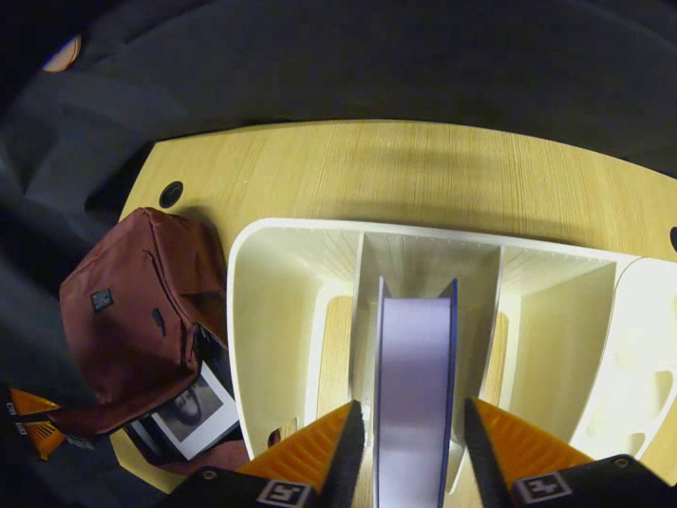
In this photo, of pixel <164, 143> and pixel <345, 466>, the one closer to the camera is pixel <345, 466>.
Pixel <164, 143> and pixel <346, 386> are 60 cm apart.
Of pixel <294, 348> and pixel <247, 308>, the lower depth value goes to pixel <247, 308>.
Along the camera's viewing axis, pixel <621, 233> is 27 cm out.
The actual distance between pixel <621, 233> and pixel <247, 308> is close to 45 cm.
